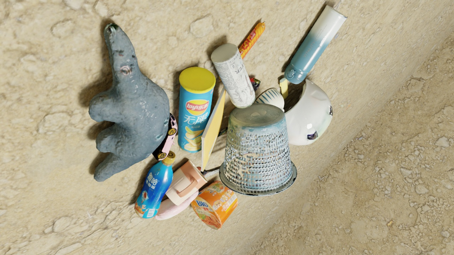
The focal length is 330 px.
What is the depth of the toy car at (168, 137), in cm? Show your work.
Opposite edges: (175, 119), (157, 160)
Real size across the line of sight ≈ 9.8 cm
Size in pixels = sqrt((175 - 157)^2 + (160 - 119)^2) = 45 px
Distance = focal length * real size / size in pixels = 330 * 9.8 / 45 = 71.9 cm
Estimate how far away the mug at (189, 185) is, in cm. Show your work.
Opposite edges: (168, 197), (199, 170)
Real size across the line of sight ≈ 11.5 cm
Size in pixels = sqrt((199 - 168)^2 + (197 - 170)^2) = 41 px
Distance = focal length * real size / size in pixels = 330 * 11.5 / 41 = 92.6 cm
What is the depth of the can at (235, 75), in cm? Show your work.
Opposite edges: (221, 45), (245, 107)
Real size across the line of sight ≈ 14.4 cm
Size in pixels = sqrt((245 - 221)^2 + (107 - 45)^2) = 66 px
Distance = focal length * real size / size in pixels = 330 * 14.4 / 66 = 72.0 cm
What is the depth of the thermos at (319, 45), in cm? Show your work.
Opposite edges: (337, 10), (289, 81)
Real size across the line of sight ≈ 23.5 cm
Size in pixels = sqrt((337 - 289)^2 + (81 - 10)^2) = 86 px
Distance = focal length * real size / size in pixels = 330 * 23.5 / 86 = 90.2 cm
